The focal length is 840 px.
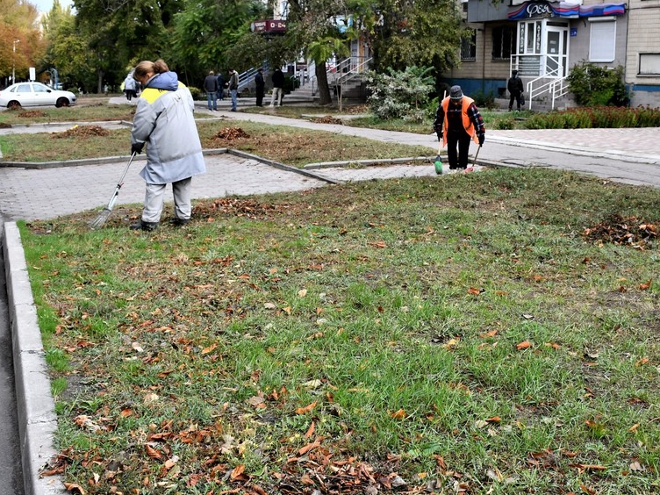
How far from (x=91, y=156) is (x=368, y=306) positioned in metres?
13.0

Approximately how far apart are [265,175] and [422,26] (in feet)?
64.3

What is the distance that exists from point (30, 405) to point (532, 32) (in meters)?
34.9

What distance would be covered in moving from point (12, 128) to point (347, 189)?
2029 centimetres

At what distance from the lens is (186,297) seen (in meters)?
6.68

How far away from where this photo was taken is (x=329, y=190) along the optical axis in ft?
39.9

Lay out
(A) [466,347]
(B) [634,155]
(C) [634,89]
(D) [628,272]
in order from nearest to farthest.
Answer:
1. (A) [466,347]
2. (D) [628,272]
3. (B) [634,155]
4. (C) [634,89]

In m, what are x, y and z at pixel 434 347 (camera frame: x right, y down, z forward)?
(0.66, 0.64, 5.28)

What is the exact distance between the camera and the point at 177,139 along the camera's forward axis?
944cm

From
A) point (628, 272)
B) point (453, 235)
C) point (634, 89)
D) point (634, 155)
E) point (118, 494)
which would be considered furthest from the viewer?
point (634, 89)

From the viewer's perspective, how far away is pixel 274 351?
5331mm

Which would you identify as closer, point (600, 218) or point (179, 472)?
point (179, 472)

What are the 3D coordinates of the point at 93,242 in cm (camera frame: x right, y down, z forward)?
(-246, -5, 894)

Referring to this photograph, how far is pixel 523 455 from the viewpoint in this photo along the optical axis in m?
3.92

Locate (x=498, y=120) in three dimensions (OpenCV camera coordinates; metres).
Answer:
(5.53, -4.15, 26.93)

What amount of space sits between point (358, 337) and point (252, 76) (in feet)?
170

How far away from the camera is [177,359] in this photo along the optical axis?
17.5ft

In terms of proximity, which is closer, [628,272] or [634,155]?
[628,272]

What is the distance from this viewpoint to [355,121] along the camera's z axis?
28650 mm

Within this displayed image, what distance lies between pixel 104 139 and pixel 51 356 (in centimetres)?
1746

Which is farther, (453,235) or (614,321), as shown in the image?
(453,235)

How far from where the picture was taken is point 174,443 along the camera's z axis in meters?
4.24

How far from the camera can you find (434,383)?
4.70 m
